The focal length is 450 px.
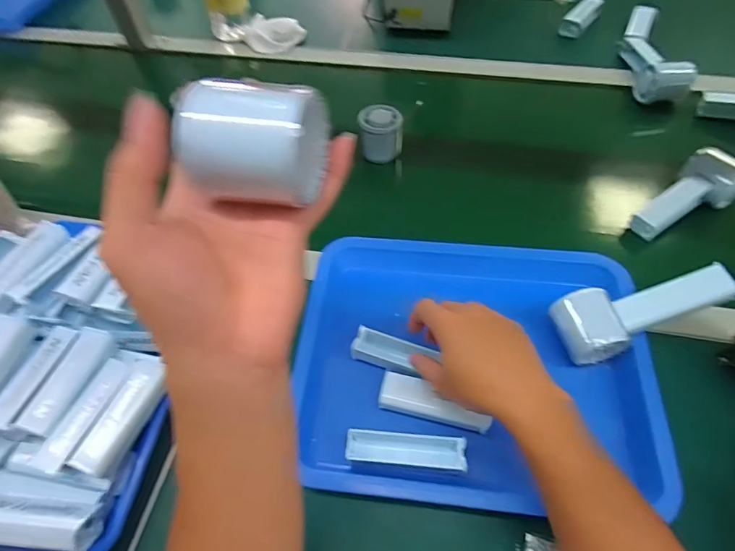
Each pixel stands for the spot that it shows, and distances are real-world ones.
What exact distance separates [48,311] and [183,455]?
31.9 centimetres

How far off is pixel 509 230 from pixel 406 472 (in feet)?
2.02

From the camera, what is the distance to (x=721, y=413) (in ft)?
1.37

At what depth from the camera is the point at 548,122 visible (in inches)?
31.85

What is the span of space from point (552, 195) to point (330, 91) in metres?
0.48

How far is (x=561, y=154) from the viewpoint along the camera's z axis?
2.674ft

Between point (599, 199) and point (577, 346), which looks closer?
point (577, 346)

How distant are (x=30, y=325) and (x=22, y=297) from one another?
2.8 cm

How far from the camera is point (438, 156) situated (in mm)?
910

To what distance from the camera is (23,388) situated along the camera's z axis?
0.40 m

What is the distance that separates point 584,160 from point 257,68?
64.6 centimetres

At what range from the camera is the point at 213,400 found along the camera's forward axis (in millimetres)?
212

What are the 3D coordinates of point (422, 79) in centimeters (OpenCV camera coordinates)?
(10.5, -37.5, 85.4)

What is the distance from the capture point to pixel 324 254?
0.49m

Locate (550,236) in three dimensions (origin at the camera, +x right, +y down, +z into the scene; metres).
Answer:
(0.353, -0.075, 0.860)

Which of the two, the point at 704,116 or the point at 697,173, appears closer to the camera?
the point at 697,173

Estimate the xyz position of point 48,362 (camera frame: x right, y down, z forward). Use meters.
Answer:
(-0.296, 0.081, 0.413)

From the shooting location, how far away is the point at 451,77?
0.84 meters

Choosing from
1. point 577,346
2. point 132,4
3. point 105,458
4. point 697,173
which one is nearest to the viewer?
point 105,458

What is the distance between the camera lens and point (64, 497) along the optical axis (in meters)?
0.37

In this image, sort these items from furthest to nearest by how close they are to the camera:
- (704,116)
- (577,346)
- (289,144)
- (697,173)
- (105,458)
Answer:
(704,116) → (697,173) → (577,346) → (105,458) → (289,144)

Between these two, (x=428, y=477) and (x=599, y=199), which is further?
(x=599, y=199)

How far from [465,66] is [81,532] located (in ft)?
2.83
